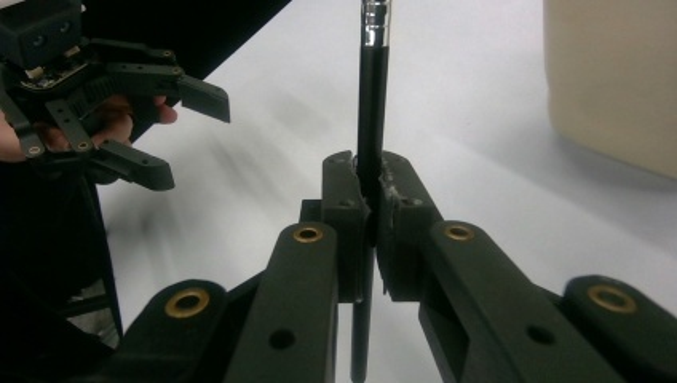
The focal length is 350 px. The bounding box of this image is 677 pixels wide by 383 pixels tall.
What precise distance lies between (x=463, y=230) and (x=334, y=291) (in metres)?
0.03

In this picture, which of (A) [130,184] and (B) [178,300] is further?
(A) [130,184]

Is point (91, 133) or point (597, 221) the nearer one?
point (597, 221)

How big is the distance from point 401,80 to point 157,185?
0.645ft

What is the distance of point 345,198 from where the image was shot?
3.36 inches

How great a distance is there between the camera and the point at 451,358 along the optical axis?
69mm

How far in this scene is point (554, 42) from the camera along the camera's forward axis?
5.62 inches

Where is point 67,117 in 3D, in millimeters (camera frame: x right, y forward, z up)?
(-158, 201, 43)

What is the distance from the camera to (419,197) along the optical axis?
0.275ft

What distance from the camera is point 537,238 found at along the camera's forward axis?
16.7 cm

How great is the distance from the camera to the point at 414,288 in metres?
0.09

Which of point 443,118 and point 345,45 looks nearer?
point 443,118

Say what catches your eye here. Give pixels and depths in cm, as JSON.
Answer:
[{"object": "beige square cup", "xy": [615, 82], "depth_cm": 13.4}]

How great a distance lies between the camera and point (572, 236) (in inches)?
6.32

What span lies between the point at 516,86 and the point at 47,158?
11.06 inches

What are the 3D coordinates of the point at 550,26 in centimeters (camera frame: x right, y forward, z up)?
(8.6, 13.9, 6.7)

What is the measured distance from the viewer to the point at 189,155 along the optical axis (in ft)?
1.24

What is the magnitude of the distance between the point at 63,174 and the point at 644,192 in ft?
0.98
